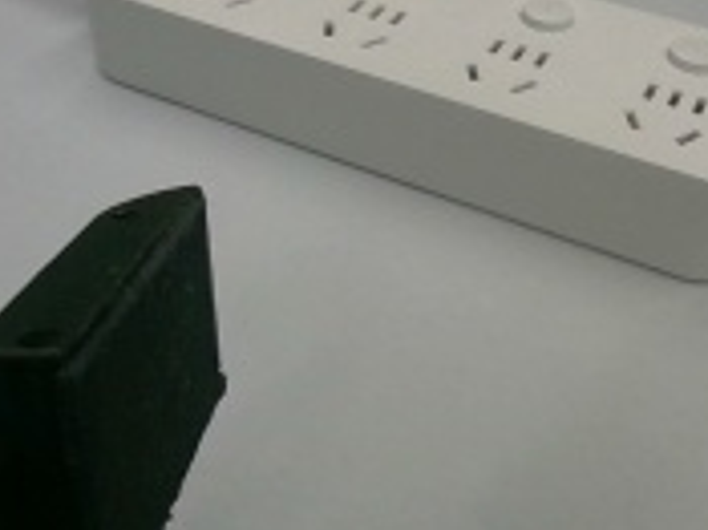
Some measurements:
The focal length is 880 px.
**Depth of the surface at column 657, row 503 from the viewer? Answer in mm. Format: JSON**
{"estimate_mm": 171}

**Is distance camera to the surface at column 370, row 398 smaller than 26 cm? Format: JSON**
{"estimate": true}

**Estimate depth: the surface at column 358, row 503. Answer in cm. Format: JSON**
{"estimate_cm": 17.3}

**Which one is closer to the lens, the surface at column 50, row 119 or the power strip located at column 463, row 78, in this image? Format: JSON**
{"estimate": "power strip located at column 463, row 78"}

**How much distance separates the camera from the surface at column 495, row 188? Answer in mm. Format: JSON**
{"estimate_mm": 227}

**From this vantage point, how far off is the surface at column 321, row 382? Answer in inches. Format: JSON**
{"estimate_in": 7.7}

